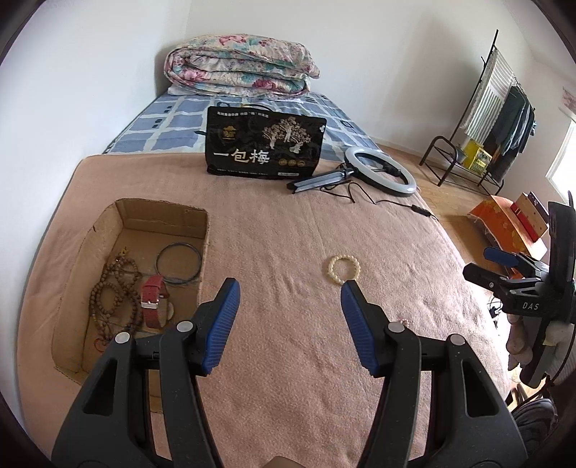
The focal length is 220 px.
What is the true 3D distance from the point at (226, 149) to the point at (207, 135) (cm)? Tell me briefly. Looks like 4.8 cm.
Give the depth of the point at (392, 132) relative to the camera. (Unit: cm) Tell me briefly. Maybe 176.2 cm.
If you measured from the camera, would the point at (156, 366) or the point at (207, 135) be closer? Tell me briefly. The point at (156, 366), I think.
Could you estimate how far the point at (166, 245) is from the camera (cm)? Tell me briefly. 29.9 cm from the camera.
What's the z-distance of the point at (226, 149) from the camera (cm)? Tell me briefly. About 40.6 cm.
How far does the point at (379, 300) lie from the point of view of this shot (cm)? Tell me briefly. The camera is 32.7 cm from the point at (379, 300).
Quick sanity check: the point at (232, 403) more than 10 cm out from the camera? Yes.
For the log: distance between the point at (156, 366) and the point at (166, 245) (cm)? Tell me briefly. Approximately 27.5 cm.
